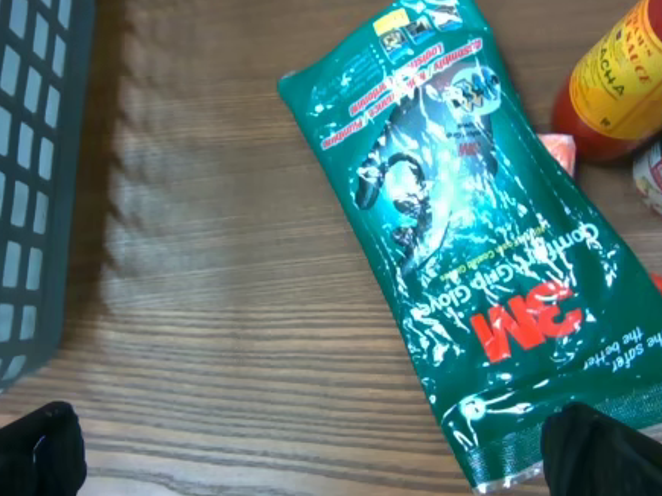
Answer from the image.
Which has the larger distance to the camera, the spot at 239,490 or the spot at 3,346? Of the spot at 239,490 and the spot at 3,346, the one with the larger depth is the spot at 239,490.
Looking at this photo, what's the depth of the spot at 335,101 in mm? The camera sees the spot at 335,101 at a depth of 331 millimeters.
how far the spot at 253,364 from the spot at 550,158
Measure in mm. The spot at 253,364 and the spot at 550,158 sit about 223 millimeters from each other.
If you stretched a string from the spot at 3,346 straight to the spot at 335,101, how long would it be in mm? Going straight from the spot at 3,346 to the spot at 335,101 covers 251 millimeters.
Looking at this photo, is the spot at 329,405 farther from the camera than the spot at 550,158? yes
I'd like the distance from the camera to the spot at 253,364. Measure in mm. The range from the camera to the spot at 253,364 is 331 millimeters.
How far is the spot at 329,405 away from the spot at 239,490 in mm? The real-world distance between the spot at 329,405 and the spot at 239,490 is approximately 81 millimeters.
